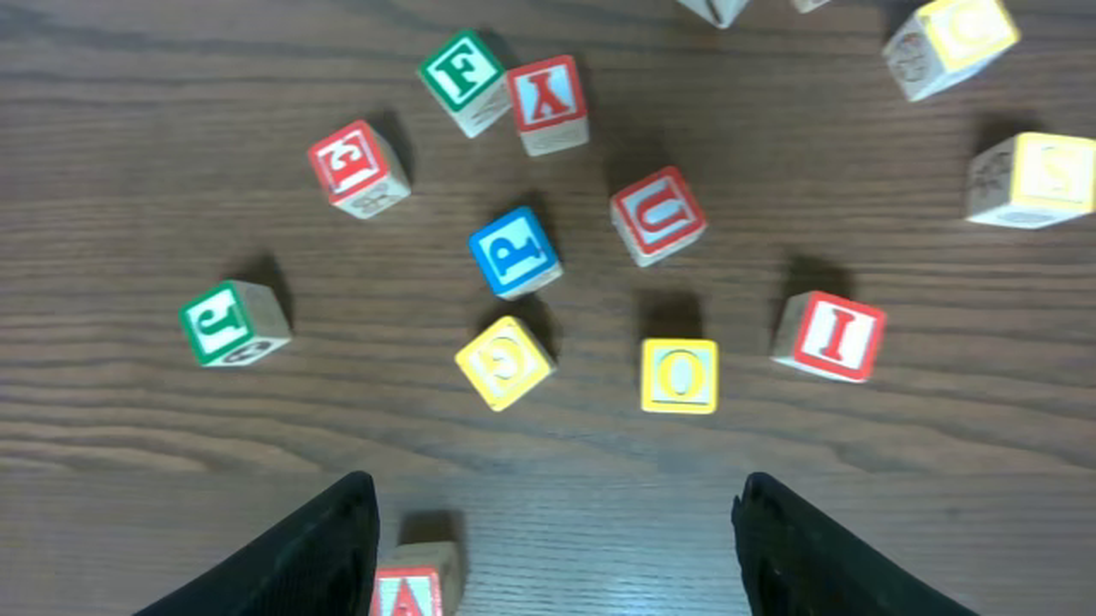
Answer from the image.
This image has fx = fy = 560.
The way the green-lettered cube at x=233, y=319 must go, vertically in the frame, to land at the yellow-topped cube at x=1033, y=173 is up.
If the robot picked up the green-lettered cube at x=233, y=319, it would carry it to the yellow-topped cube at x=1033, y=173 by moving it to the right in the frame.
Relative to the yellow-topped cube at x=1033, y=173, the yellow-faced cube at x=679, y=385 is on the left in the image.
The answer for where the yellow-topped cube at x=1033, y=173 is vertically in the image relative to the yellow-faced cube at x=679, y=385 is up.
